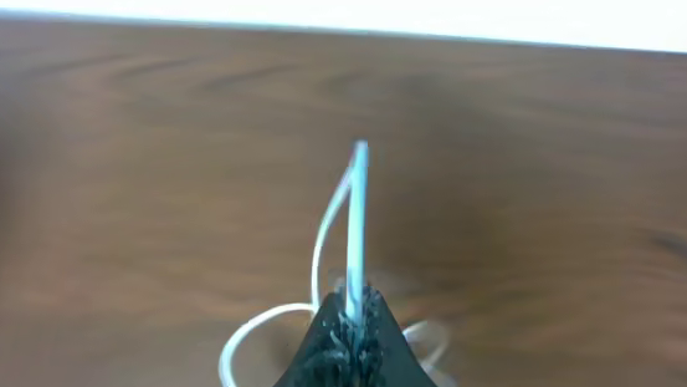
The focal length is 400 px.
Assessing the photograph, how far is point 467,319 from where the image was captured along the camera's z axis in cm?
33.5

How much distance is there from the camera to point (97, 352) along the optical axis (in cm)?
31.6

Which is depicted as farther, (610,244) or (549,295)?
(610,244)

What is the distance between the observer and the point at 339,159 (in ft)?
1.33

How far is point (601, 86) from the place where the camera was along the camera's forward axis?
461mm

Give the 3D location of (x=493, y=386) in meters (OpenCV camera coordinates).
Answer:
(0.117, 0.149, 0.311)

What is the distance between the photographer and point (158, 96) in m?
0.44

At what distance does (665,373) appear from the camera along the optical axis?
0.32 meters

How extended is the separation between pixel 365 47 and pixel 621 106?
297 mm

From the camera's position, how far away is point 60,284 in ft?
1.12

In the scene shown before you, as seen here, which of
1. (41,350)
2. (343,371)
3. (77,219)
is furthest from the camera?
(77,219)

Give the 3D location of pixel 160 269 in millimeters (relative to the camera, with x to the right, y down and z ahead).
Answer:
(-158, 66, 349)

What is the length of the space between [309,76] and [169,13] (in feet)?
0.57

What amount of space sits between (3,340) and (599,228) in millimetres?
521

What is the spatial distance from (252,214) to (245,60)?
198 millimetres

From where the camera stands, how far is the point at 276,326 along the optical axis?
0.33 metres

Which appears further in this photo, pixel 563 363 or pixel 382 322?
pixel 563 363

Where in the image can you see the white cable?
(357,217)
